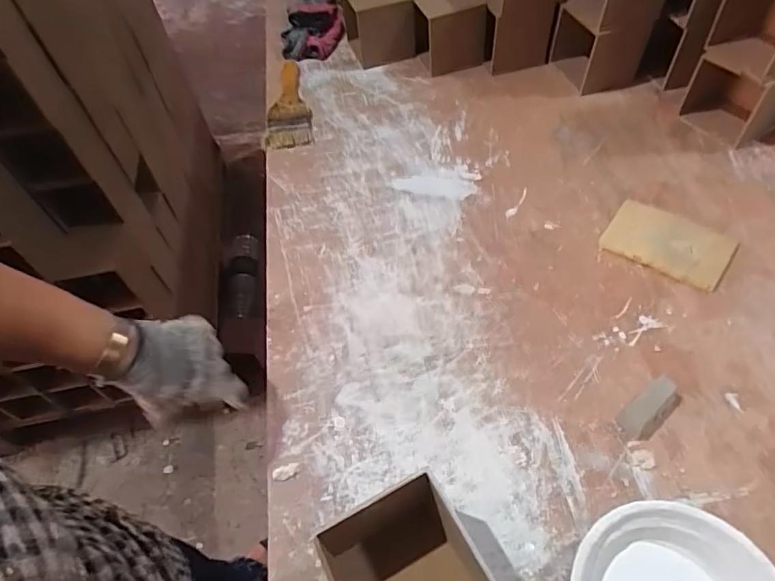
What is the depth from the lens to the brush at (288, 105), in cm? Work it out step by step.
Opposite edges: (288, 60), (287, 148)
Actual size parallel to the image plane ≈ 15.8 cm
Apparent size = √((288 - 287)² + (148 - 60)²) = 88 px
Focal length ≈ 520 px
Depth = focal length · actual size / apparent size = 520 · 15.8 / 88 = 93.4 cm
